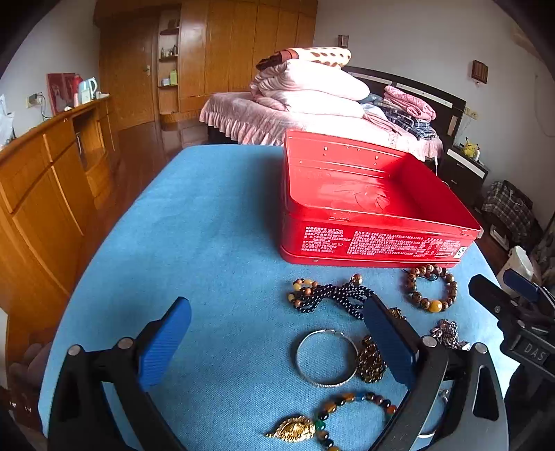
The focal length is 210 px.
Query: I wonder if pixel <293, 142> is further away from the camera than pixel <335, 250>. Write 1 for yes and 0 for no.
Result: 1
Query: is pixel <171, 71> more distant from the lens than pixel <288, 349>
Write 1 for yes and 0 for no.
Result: 1
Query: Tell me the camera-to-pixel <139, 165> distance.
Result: about 153.7 centimetres
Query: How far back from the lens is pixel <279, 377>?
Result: about 12.6 centimetres
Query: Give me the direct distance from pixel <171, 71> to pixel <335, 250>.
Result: about 352.3 centimetres
